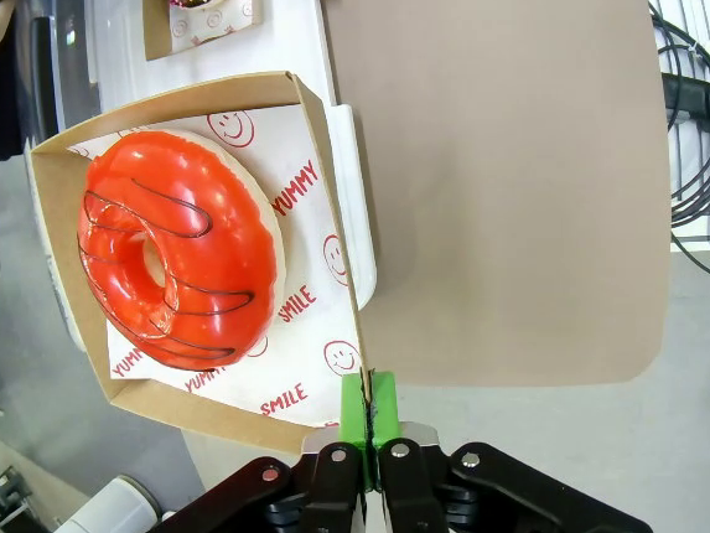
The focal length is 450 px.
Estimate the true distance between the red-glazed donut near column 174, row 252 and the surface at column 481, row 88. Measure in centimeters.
I'd say 27.9 centimeters.

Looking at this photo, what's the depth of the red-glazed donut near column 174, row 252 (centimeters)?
12.9 centimeters.

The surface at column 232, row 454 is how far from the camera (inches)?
The depth is 76.8 inches.

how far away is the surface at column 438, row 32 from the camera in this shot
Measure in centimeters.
I'd say 31.8 centimeters.

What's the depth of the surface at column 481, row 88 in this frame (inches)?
About 12.6 inches.

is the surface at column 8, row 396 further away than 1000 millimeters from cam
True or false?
True.

